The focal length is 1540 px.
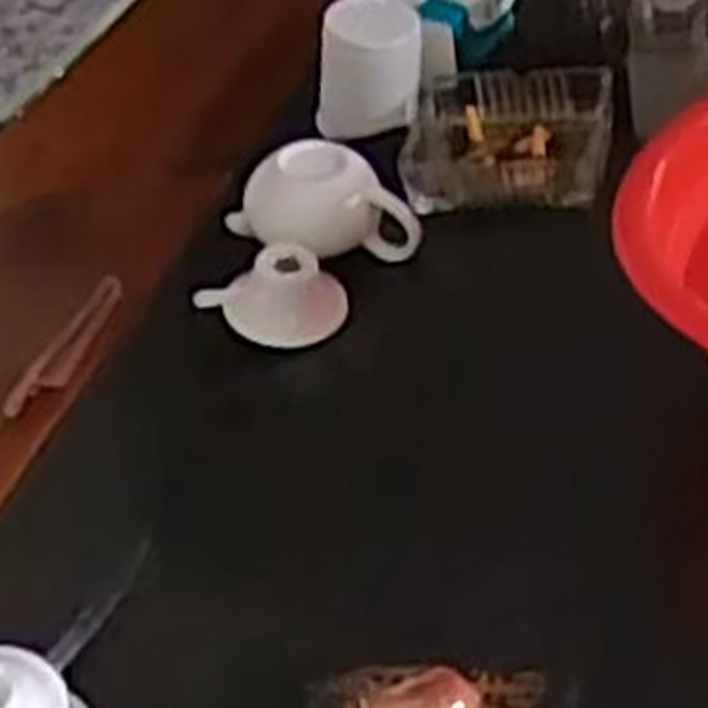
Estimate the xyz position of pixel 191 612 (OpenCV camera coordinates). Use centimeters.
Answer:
(-7.1, 11.4, 70.4)

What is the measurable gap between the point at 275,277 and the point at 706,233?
0.757ft

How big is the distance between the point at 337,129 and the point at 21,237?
0.199m

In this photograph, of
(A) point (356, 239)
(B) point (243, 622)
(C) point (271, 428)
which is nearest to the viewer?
(B) point (243, 622)

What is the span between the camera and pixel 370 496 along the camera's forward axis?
2.467ft

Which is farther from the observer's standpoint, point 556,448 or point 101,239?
point 101,239

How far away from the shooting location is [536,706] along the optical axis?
60.0cm

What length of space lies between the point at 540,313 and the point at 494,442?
0.310 ft

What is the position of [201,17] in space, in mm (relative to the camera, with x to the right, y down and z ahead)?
(-115, -256, 1182)

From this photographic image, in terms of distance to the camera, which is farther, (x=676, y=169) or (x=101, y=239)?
(x=101, y=239)

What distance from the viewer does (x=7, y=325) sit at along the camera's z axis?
882 mm

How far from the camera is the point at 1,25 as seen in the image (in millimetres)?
1597

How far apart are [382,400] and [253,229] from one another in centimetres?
14.7

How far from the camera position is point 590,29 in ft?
3.268

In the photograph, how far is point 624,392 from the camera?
0.780 meters

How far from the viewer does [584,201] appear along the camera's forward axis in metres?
0.889

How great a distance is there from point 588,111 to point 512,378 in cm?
25.4

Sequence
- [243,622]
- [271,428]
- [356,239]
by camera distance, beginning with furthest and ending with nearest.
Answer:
1. [356,239]
2. [271,428]
3. [243,622]

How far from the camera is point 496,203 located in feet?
2.940

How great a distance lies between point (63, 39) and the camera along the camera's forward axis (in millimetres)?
1576

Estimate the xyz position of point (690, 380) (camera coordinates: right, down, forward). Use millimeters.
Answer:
(172, 14, 777)

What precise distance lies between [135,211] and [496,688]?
452 mm
